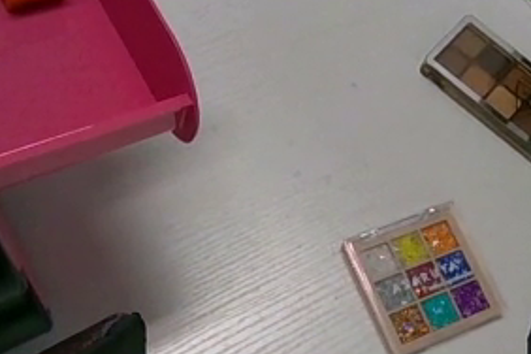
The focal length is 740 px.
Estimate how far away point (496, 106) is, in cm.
45.9
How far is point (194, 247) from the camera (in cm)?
39.4
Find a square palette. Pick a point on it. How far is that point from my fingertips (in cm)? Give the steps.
Where the fingertips would meet: at (332, 333), depth: about 14.9 cm
Square palette: at (424, 285), depth: about 40.9 cm
Forward = object depth - fingertip depth = 40.9 - 14.9 = 26.0 cm
Right of the fingertips: about 4.2 cm
Down from the fingertips: about 0.3 cm
Straight-line distance = sqrt(forward^2 + right^2 + down^2) = sqrt(26.0^2 + 4.2^2 + 0.3^2) = 26.3 cm
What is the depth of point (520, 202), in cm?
44.4
